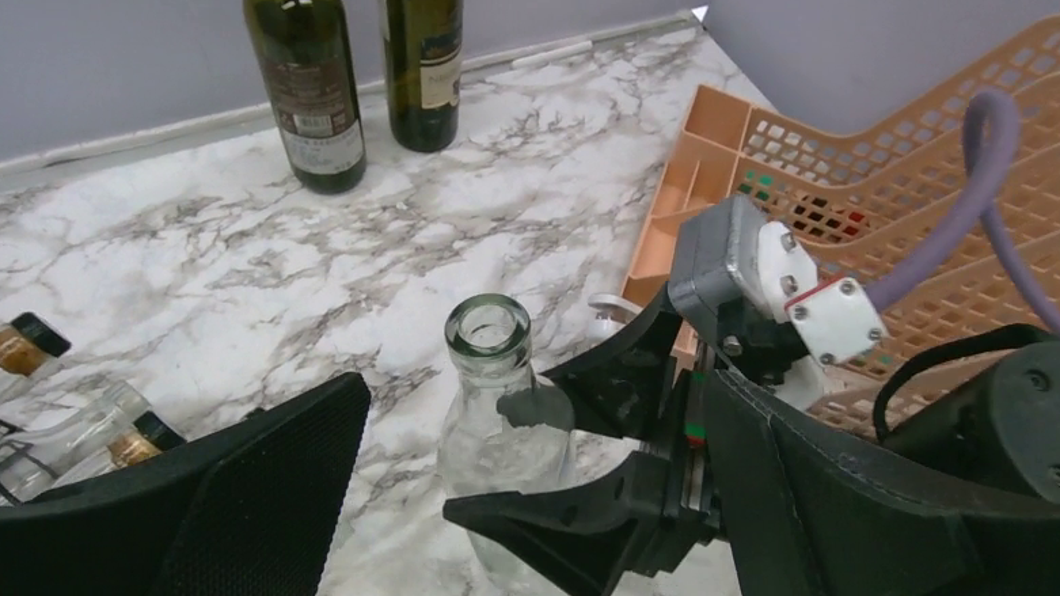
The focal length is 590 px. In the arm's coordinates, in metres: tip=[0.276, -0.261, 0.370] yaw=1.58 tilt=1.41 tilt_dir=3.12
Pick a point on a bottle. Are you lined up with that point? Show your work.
Bottle: pixel (295, 10)
Spot straight below the gripper: (490, 495)
Gap right in the image ≈ -0.161 m
Gap up in the image ≈ 0.349 m
Image right, in the arm's axes = (cos(yaw), sin(yaw)) = (cos(1.58), sin(1.58)) = (-0.009, 1.000)
Image up, in the arm's axes = (-sin(yaw), cos(yaw)) = (-1.000, -0.009)
Move = gap right × image right + gap up × image up = -0.161 × (-0.009, 1.000) + 0.349 × (-1.000, -0.009) = (-0.348, -0.164) m
Goal = tip + move = (0.276, -0.261) + (-0.348, -0.164) = (-0.072, -0.425) m
Length of the move = √((-0.348)² + (-0.164)²) = 0.385 m
Lined up (within 0.02 m)? 0.385 ≥ 0.02, so no
